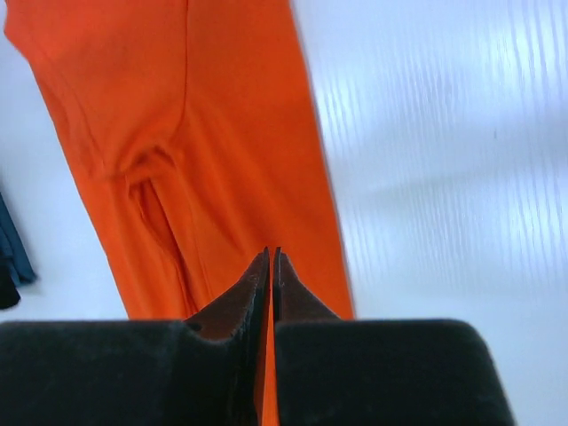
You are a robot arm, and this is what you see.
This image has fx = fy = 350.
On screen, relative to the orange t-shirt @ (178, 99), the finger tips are lower.
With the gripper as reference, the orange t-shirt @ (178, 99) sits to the left.
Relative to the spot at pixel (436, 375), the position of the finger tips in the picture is higher.
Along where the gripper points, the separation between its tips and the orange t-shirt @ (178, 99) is 129 millimeters.
